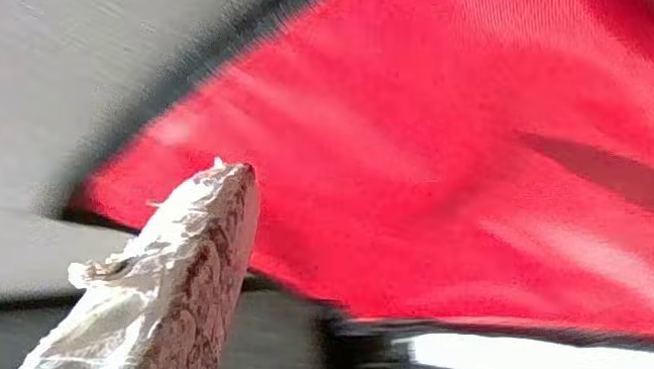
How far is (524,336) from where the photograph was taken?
266 mm

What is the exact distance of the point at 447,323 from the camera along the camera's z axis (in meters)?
0.302

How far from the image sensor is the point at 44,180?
34.4 cm

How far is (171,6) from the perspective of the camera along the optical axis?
0.203m

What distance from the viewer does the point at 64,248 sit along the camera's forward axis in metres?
0.481

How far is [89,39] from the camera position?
0.218 metres

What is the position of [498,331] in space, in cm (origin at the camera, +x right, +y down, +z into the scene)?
(7.5, 6.4, 27.6)

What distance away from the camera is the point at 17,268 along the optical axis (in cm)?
52.5

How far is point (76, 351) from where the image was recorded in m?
0.084

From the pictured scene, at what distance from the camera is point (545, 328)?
0.843ft
